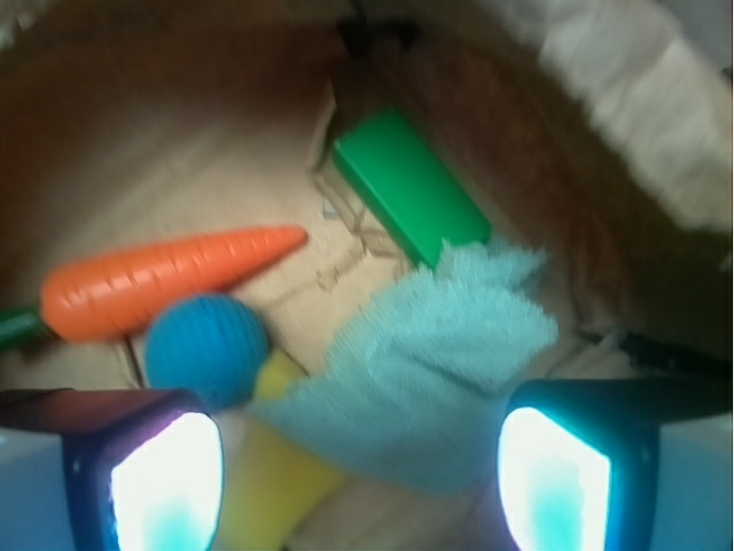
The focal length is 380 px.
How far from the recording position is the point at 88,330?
130 mm

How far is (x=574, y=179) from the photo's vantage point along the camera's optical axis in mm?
135

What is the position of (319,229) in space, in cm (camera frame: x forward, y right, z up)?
(15.6, -1.2, 2.1)

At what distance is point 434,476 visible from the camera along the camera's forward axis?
0.12 meters

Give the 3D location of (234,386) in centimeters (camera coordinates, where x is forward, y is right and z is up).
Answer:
(12.2, -3.7, -3.4)

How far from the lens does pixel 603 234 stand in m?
0.13

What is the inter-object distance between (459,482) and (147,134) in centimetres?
18.2

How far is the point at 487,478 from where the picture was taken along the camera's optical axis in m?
0.14

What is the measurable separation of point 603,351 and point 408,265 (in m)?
0.08

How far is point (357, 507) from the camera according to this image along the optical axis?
142mm

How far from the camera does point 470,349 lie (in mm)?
112

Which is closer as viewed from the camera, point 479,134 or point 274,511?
point 274,511

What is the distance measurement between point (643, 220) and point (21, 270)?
23.6cm

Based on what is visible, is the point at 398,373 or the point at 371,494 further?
the point at 371,494

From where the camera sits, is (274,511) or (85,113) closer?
(274,511)

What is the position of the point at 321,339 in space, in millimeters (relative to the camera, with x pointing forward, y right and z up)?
(151, -11, -23)

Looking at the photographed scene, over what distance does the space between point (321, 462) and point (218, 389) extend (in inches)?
1.58

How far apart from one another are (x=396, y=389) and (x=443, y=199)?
72 mm

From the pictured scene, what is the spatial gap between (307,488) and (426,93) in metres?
0.15

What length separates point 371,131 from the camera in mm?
142

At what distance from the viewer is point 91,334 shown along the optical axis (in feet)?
0.43
